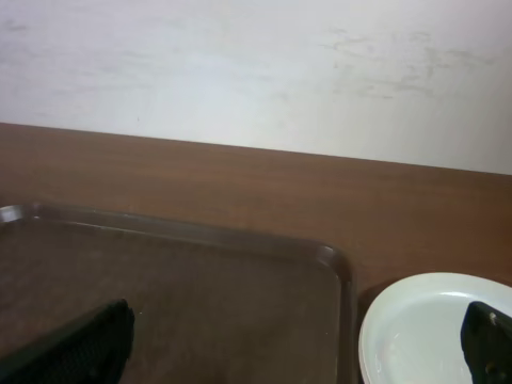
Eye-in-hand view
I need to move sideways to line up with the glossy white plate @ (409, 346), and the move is 3.5 inches to the right.
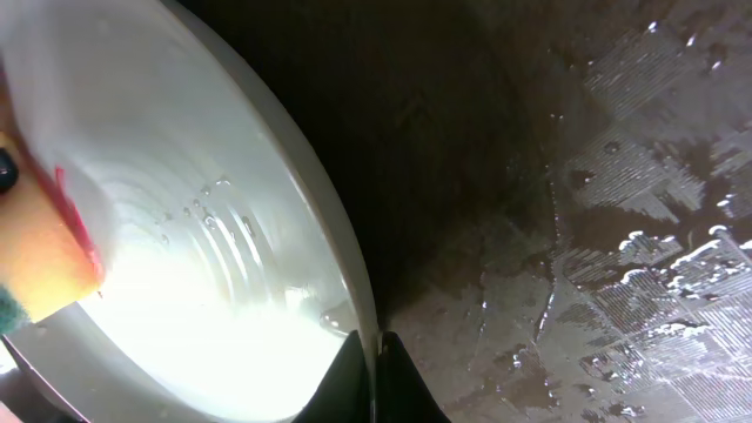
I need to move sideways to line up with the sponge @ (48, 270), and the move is 4.9 inches to the left.
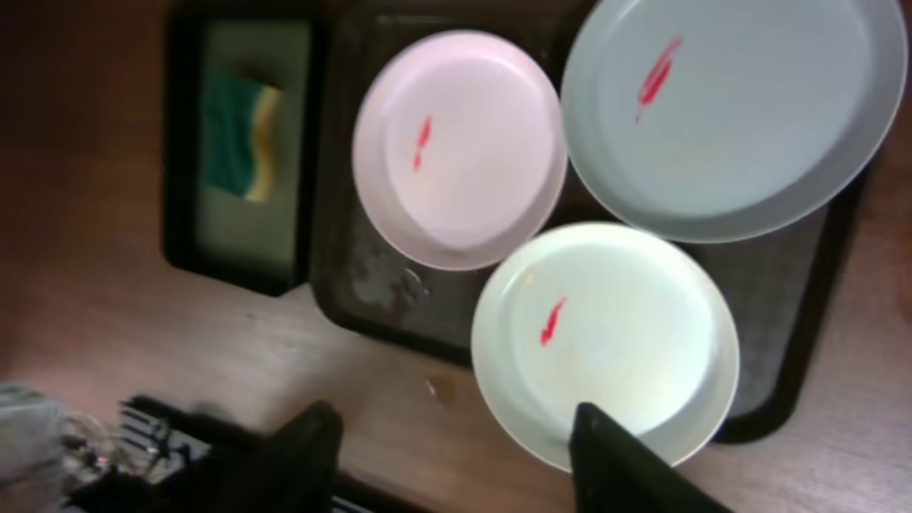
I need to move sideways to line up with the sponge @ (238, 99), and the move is 8.3 inches to the left.
